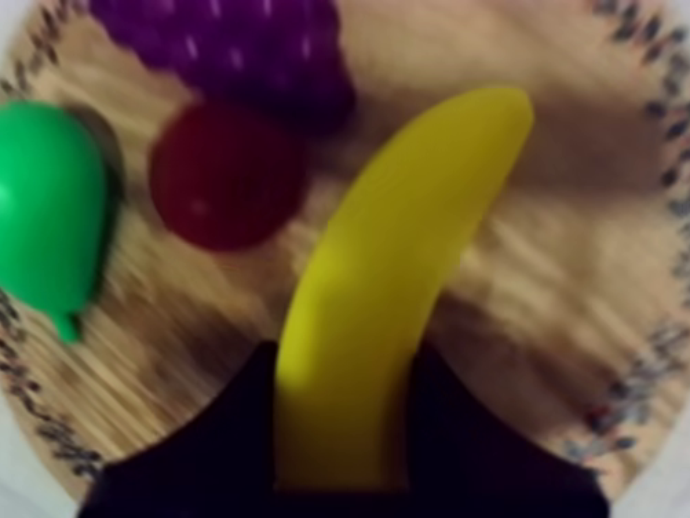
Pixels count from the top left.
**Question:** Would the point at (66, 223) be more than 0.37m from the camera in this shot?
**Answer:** no

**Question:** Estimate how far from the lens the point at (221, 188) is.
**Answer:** 0.140m

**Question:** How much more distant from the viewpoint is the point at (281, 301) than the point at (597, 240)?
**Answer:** 0.027m

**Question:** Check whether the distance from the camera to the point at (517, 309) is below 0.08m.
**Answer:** no

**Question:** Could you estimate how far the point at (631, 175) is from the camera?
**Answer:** 0.151m

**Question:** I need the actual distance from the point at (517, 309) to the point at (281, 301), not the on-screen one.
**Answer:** 0.079m

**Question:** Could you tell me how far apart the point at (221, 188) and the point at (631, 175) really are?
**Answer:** 0.124m

